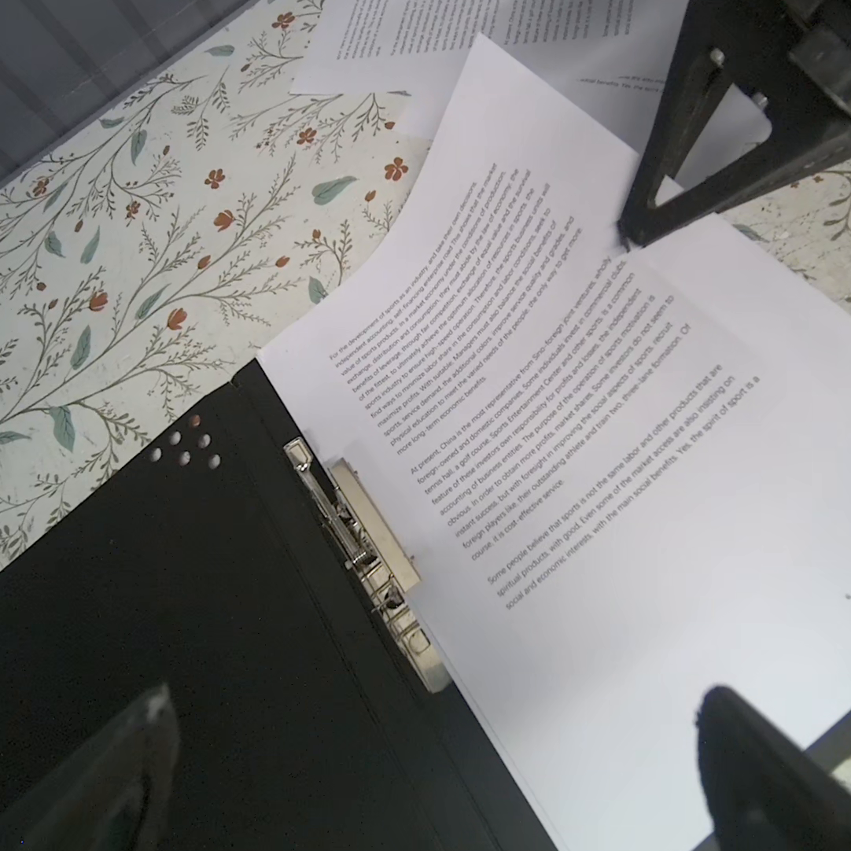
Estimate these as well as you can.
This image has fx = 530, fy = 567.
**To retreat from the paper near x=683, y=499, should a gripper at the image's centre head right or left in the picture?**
left

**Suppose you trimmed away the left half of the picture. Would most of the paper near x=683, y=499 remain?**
yes

